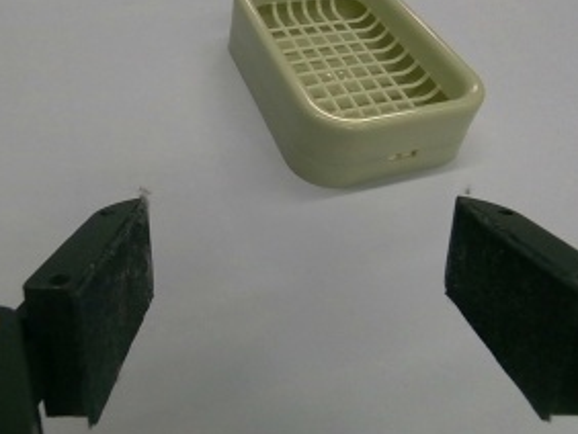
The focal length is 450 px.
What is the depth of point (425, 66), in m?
0.21
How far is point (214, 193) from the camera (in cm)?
18.2
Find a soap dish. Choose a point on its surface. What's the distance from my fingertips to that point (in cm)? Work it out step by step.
Where the fingertips would meet: at (292, 230), depth ≈ 11.4 cm
Soap dish: at (367, 93), depth ≈ 20.1 cm
Ahead = object depth − fingertip depth = 20.1 − 11.4 = 8.7 cm
Right of the fingertips ≈ 4.2 cm
Down from the fingertips ≈ -5.6 cm
Total distance = √(ahead² + right² + down²) = √(8.7² + 4.2² + (-5.6)²) = 11.2 cm
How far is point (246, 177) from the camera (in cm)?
18.9
